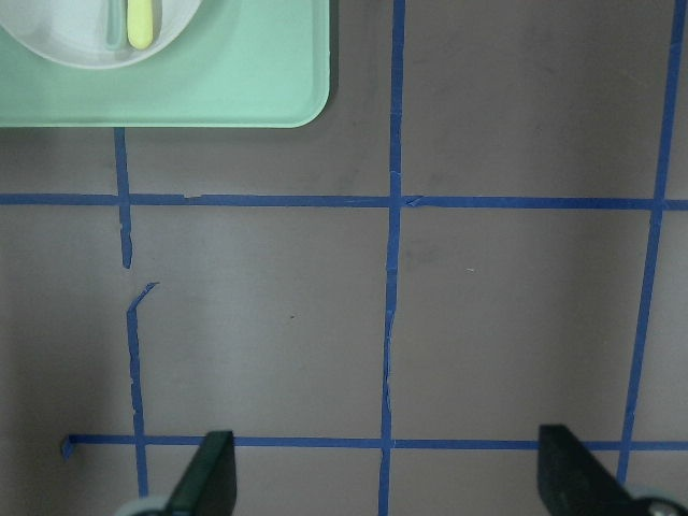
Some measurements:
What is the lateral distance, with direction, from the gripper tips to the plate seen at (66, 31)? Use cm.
Left by 25.0cm.
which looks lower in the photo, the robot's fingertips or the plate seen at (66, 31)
The robot's fingertips.
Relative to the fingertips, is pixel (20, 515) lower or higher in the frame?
Lower.
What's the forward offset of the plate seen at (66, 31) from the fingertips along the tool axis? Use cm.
27.9cm.
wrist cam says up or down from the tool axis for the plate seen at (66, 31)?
Up.
